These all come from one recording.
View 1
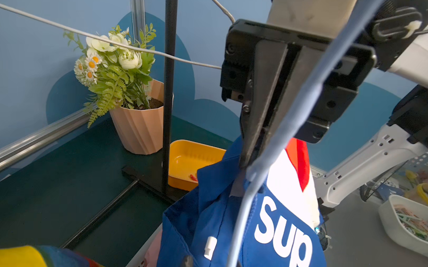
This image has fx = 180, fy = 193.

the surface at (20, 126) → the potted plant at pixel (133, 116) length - 0.295m
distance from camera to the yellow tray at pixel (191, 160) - 0.614m
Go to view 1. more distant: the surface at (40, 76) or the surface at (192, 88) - the surface at (192, 88)
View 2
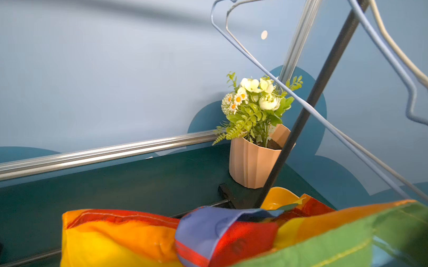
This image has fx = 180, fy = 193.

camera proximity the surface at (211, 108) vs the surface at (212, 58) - the surface at (212, 58)
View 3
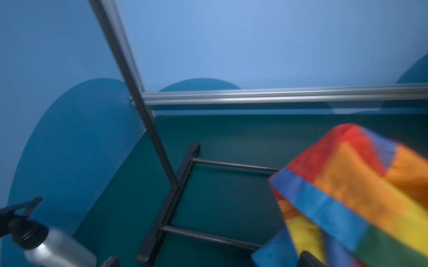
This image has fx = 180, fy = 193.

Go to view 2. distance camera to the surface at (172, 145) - 0.652m
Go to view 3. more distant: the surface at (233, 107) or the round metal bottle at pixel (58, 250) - the surface at (233, 107)
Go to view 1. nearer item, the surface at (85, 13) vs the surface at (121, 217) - the surface at (121, 217)
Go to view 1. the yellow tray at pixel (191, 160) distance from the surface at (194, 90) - 0.289m
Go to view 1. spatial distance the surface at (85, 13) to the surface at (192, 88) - 0.380m
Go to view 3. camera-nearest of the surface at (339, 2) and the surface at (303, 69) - the surface at (339, 2)
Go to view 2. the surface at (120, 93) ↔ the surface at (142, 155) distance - 0.207m
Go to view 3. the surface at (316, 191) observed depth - 0.140m
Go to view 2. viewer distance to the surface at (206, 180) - 0.586m
